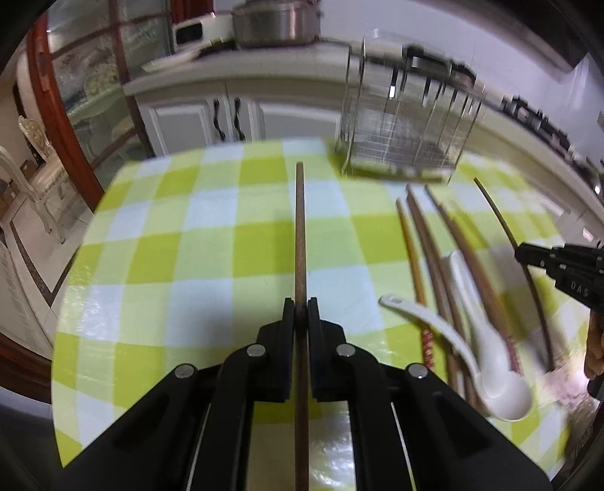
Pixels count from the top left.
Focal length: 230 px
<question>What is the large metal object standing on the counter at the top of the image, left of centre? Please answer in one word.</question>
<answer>Pot</answer>
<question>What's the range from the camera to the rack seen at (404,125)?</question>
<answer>0.209 m.</answer>
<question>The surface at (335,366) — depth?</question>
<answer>0.072 m.</answer>
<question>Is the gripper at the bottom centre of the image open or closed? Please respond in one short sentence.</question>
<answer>The gripper is closed around a thin brown stick.</answer>
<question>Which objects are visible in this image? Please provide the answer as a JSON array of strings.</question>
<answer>["black gripper in the foreground", "second black gripper at the right edge", "brown chopsticks", "white spoons", "wire basket", "table with a green-and-white checked covering", "metal pot", "kitchen counter", "white cabinets", "wood-framed glass door", "chair"]</answer>
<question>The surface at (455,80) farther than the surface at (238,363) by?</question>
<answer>0.078 m.</answer>
